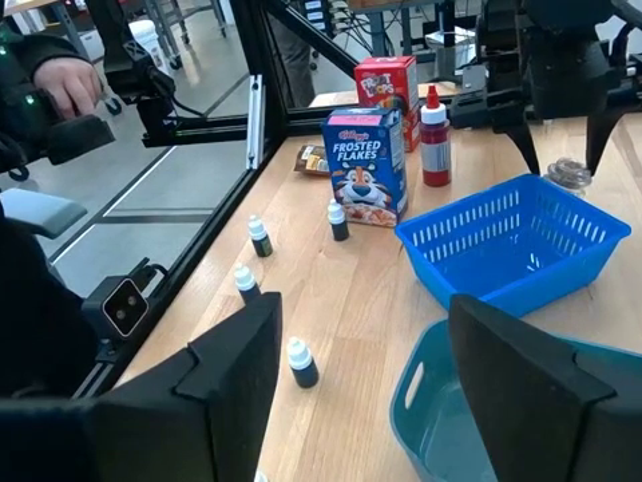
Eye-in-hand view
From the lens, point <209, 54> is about 4329 mm away.
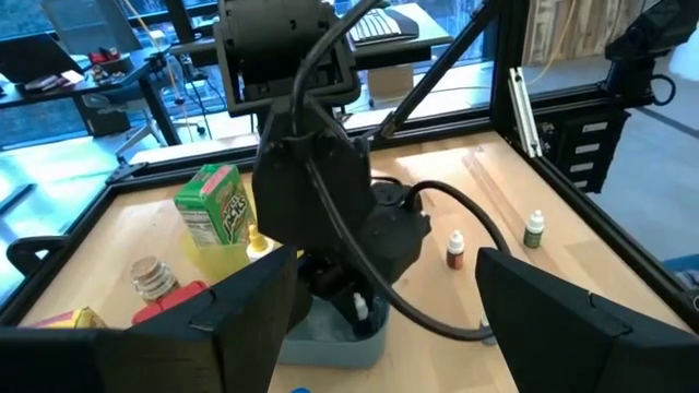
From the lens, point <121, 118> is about 3113 mm away.
